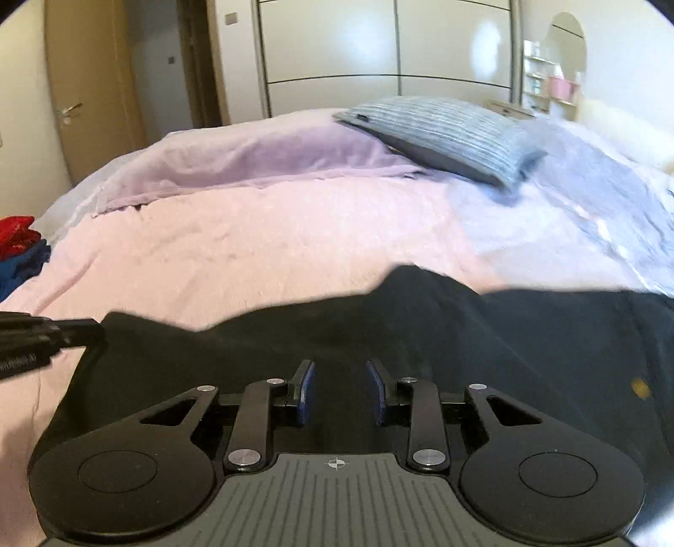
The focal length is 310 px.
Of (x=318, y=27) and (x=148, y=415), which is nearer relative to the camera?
(x=148, y=415)

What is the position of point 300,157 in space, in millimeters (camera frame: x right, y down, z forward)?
(-76, -258, 567)

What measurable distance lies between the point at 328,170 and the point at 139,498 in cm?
59.5

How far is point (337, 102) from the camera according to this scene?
1.642 m

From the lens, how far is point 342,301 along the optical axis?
8.92 inches

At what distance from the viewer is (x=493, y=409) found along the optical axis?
0.255 ft

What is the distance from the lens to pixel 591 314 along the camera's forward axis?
19.5 centimetres

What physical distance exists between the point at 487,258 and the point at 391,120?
13.82 inches

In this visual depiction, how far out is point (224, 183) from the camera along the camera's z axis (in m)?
0.558

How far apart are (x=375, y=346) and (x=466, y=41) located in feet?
6.713

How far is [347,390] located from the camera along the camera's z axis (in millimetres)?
158

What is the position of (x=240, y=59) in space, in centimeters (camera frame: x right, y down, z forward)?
(-60.1, -140.4, 144.6)

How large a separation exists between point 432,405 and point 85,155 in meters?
2.076

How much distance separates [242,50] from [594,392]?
2117 mm

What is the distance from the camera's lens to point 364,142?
0.555 metres

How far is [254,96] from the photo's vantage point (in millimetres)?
1605

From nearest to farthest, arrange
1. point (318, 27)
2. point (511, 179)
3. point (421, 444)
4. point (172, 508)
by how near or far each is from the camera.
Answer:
point (172, 508) < point (421, 444) < point (511, 179) < point (318, 27)

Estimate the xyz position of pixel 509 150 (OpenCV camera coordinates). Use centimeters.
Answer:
(29.6, -24.4, 44.7)

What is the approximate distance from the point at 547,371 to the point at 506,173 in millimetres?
386

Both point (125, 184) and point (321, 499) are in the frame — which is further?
point (125, 184)

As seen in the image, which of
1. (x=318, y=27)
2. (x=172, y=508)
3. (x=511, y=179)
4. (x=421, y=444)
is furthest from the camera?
(x=318, y=27)

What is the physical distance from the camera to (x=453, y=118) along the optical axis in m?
0.461

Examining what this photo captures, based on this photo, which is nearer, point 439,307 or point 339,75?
point 439,307
